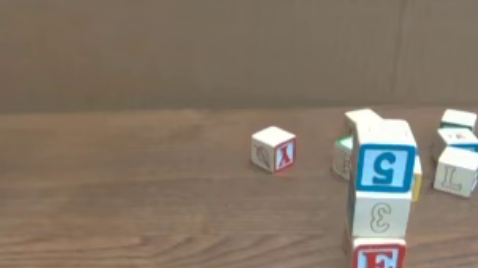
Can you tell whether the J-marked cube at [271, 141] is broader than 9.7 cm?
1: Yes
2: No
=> 2
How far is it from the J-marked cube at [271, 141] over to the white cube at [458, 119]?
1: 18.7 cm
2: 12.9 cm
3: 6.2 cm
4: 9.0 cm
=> 1
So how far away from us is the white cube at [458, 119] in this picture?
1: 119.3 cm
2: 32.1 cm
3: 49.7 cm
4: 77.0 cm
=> 3
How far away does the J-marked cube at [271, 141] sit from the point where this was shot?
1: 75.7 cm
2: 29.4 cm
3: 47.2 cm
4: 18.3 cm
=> 3
